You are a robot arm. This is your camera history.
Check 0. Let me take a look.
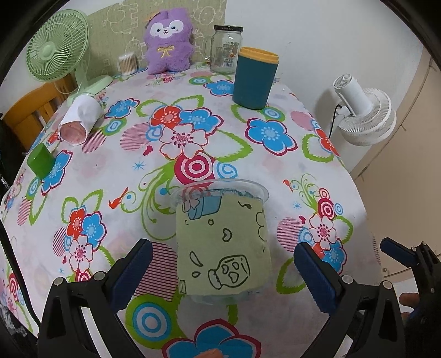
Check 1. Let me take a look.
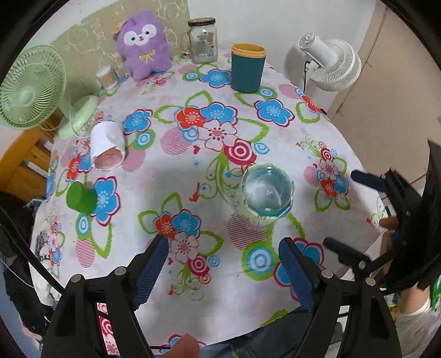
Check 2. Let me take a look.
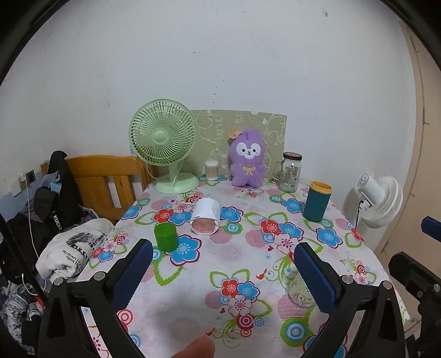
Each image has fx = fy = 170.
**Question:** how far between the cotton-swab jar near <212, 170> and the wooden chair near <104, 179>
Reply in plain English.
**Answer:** The estimated distance from the wooden chair near <104, 179> to the cotton-swab jar near <212, 170> is 0.58 m.

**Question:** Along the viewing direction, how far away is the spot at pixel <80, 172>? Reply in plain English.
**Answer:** In camera coordinates, the spot at pixel <80, 172> has a depth of 0.70 m.

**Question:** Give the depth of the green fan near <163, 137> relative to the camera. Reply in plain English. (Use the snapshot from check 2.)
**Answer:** The distance from the camera to the green fan near <163, 137> is 0.47 m.

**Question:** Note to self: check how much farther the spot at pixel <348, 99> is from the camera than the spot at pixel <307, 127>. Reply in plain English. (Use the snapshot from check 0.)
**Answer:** Relative to the spot at pixel <307, 127>, the spot at pixel <348, 99> is further back by 0.14 m.

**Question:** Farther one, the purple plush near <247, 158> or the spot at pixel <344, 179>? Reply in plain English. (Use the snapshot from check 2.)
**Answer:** Of the purple plush near <247, 158> and the spot at pixel <344, 179>, the camera is farther from the spot at pixel <344, 179>.

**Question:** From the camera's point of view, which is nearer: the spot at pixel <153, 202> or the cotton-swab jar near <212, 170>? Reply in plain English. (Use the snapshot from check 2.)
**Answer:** Of the spot at pixel <153, 202> and the cotton-swab jar near <212, 170>, the camera is closer to the spot at pixel <153, 202>.

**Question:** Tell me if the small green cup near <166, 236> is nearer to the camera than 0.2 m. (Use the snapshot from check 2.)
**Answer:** No.

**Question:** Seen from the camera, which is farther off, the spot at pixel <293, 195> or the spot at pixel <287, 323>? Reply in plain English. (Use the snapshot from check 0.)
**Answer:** Comparing the spot at pixel <287, 323> and the spot at pixel <293, 195>, the more distant object is the spot at pixel <293, 195>.

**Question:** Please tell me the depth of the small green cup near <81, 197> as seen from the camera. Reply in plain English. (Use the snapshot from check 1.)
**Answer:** The depth of the small green cup near <81, 197> is 0.21 m.

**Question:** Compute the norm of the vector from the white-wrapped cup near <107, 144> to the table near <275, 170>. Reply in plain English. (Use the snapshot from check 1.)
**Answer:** The straight-line distance between the white-wrapped cup near <107, 144> and the table near <275, 170> is 0.26 m.

